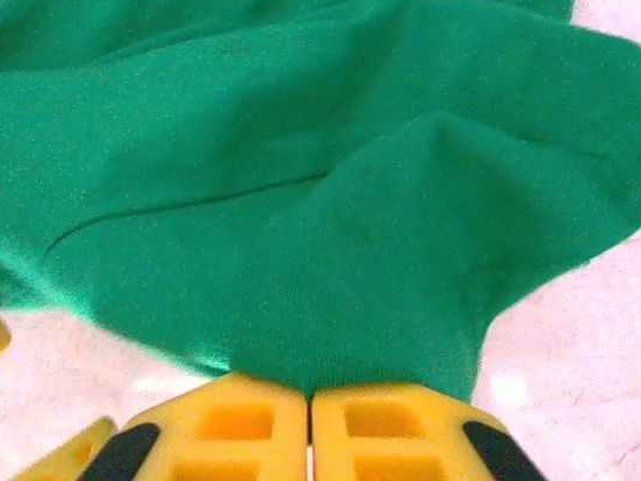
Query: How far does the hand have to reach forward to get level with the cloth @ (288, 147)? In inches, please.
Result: 2.9 in along the approach axis.
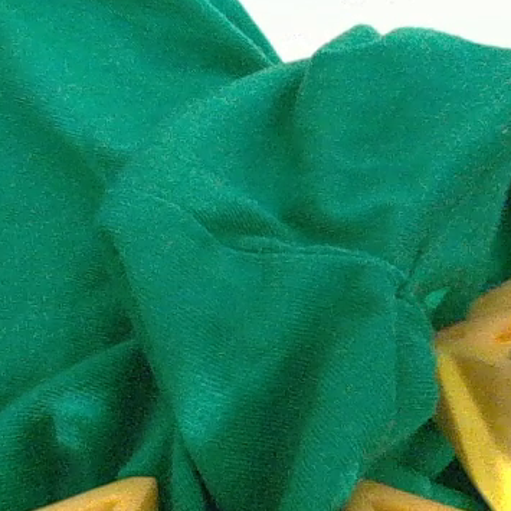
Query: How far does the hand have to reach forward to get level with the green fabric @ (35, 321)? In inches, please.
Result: 1.5 in along the approach axis.
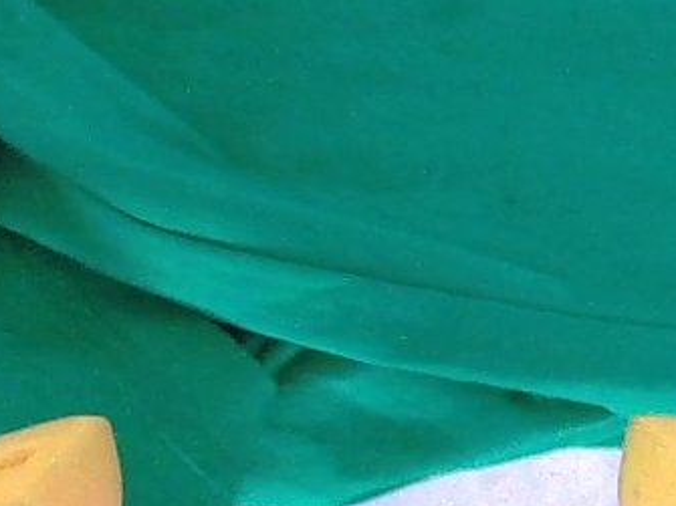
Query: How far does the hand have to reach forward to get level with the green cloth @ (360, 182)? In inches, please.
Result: 3.8 in along the approach axis.
